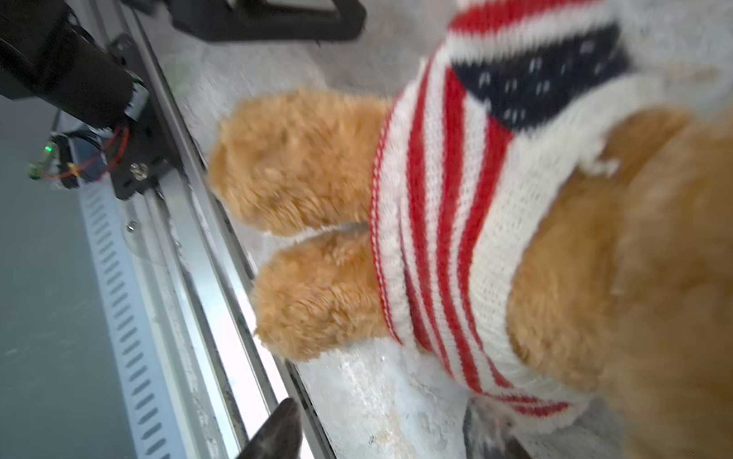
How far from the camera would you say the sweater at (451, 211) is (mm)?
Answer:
91 millimeters.
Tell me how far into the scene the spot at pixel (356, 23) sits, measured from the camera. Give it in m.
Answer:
0.168 meters.
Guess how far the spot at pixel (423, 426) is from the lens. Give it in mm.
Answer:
182 millimeters.
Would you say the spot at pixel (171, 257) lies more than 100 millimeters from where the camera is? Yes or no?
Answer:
Yes.
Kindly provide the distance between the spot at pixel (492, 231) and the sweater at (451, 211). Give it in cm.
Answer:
1.3 centimeters.
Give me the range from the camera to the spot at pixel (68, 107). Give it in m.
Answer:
0.293 meters.
